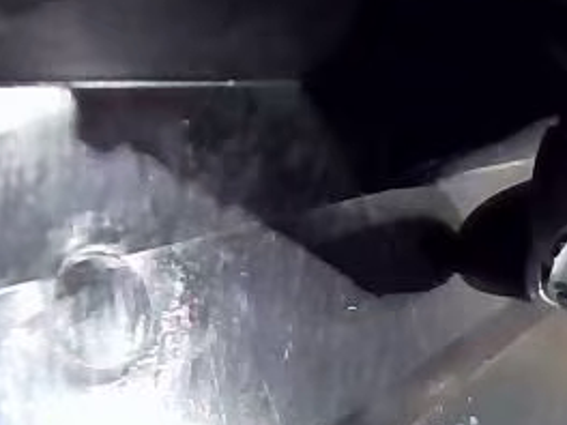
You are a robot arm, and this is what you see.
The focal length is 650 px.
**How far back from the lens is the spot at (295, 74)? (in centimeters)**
The depth is 9.0 centimeters.

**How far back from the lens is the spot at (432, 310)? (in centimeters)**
The depth is 10.9 centimeters.

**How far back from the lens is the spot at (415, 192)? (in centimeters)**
The depth is 11.0 centimeters.

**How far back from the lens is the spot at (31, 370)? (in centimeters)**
The depth is 7.3 centimeters.

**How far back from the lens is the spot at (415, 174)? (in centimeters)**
The depth is 10.8 centimeters.

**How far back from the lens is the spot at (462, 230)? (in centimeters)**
The depth is 11.0 centimeters.

